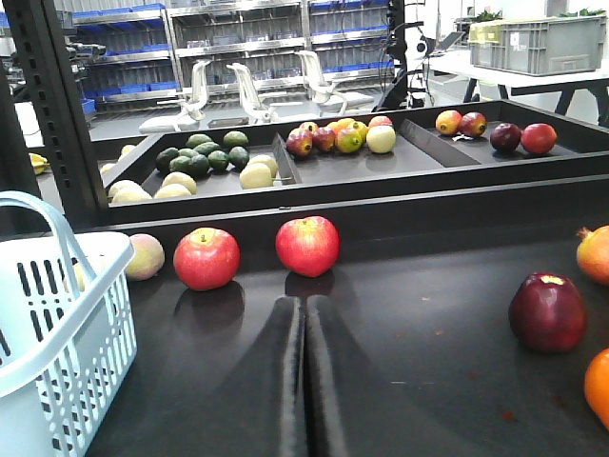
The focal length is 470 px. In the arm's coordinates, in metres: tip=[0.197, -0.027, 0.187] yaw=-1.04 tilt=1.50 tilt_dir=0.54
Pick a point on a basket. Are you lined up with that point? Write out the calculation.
Basket: pixel (67, 337)
Where the gripper would land, going straight down: below the picture
Offset right in the picture ≈ -0.198 m
Offset up in the picture ≈ 0.211 m
Picture right, in the arm's axes = (cos(yaw), sin(yaw)) = (cos(-1.04), sin(-1.04)) = (0.506, -0.862)
Picture up, in the arm's axes = (-sin(yaw), cos(yaw)) = (0.862, 0.506)
Move = offset right × picture right + offset up × picture up = -0.198 × (0.506, -0.862) + 0.211 × (0.862, 0.506) = (0.082, 0.277) m
New position = tip + move = (0.197, -0.027) + (0.082, 0.277) = (0.279, 0.250) m
Distance to move = √(0.082² + 0.277²) = 0.289 m
Lined up (within 0.02 m)? 0.289 ≥ 0.02, so no
